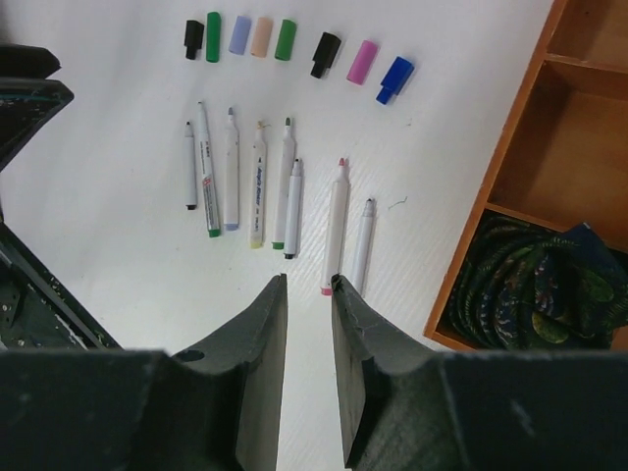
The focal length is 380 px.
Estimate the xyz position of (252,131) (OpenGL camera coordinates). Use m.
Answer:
(-0.055, 0.095, -0.345)

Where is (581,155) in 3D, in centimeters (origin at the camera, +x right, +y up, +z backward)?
(16.7, 5.1, -23.7)

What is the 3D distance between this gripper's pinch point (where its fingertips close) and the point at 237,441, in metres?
0.092

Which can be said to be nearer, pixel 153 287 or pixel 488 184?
pixel 488 184

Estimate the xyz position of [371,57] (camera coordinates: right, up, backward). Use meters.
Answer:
(0.044, 0.137, -0.290)

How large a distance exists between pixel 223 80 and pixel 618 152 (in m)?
0.311

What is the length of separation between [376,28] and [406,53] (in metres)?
0.032

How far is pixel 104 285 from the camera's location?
45.1 cm

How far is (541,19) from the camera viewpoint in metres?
0.243

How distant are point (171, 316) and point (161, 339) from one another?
3.1 cm

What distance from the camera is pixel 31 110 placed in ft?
0.763

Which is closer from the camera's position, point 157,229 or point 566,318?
point 566,318

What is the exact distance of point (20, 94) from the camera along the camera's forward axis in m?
0.224

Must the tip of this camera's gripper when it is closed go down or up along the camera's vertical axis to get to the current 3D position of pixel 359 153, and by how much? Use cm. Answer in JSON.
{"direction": "up", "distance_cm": 8.2}

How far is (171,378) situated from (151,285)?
0.416 meters

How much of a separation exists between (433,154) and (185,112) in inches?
9.60

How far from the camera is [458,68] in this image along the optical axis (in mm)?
267

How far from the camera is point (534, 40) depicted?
0.246m

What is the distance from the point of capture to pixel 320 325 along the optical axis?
1.074 feet

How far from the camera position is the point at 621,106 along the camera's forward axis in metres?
0.226

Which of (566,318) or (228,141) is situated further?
(228,141)

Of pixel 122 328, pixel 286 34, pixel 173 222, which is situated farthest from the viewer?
pixel 122 328

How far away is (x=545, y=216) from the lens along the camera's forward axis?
0.247 m

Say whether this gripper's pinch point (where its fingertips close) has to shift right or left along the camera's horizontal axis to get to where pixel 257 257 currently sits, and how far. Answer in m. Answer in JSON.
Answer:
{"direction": "left", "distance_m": 0.050}

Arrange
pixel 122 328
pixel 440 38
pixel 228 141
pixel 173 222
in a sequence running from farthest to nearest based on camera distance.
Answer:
pixel 122 328 > pixel 173 222 > pixel 228 141 > pixel 440 38

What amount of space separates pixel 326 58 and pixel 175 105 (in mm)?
171

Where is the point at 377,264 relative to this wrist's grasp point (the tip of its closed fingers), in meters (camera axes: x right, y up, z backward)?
(0.052, -0.005, -0.153)
